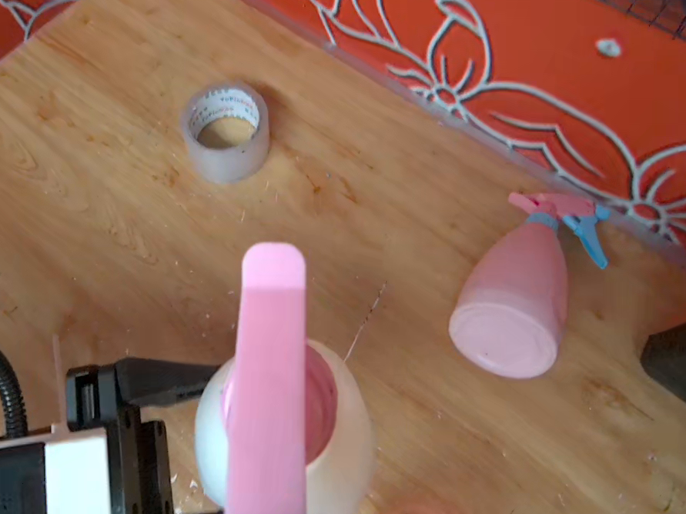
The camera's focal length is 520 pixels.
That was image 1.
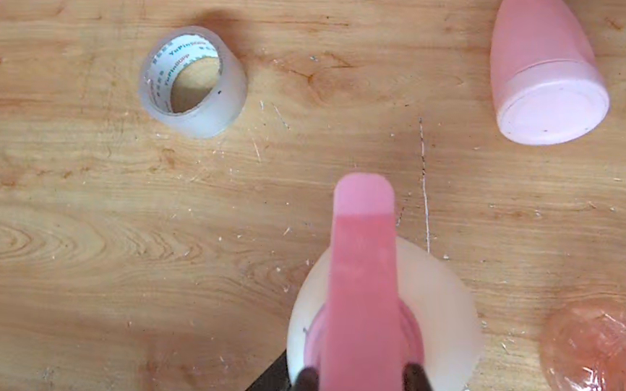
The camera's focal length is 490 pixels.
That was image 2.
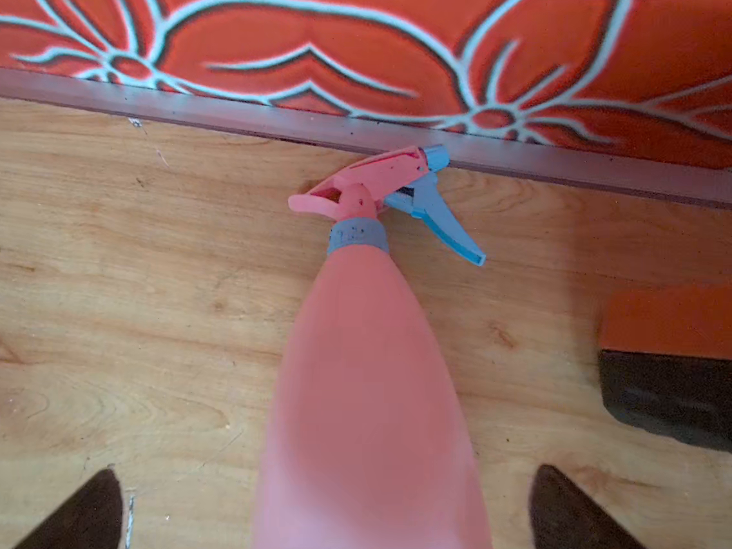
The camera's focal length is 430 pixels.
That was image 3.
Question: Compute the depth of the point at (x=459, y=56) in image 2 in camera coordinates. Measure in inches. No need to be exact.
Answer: 17 inches

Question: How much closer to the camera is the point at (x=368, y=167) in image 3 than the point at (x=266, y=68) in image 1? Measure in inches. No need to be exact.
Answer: 15 inches

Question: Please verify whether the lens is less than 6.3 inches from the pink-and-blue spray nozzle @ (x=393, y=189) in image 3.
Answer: No

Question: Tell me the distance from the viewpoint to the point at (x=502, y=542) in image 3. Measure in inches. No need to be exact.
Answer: 8 inches

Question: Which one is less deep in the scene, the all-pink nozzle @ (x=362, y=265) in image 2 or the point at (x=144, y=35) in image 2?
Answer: The all-pink nozzle @ (x=362, y=265) in image 2

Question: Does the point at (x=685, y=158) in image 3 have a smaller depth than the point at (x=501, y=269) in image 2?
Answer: Yes

